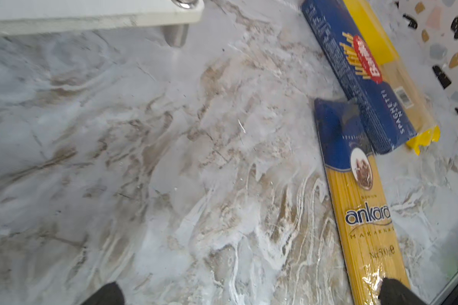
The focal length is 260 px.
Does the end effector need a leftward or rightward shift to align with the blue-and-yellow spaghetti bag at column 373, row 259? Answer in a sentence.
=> To reach the blue-and-yellow spaghetti bag at column 373, row 259, the hand has to go right.
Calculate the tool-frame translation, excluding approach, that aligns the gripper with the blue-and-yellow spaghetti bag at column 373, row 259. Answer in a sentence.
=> To center the blue-and-yellow spaghetti bag at column 373, row 259 on the tool axis, the gripper moves 150 mm right and 164 mm down.
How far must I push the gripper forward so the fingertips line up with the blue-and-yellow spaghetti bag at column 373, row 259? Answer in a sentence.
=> The blue-and-yellow spaghetti bag at column 373, row 259 lies ahead of the gripper tips, along the gripper axis, by 164 mm.
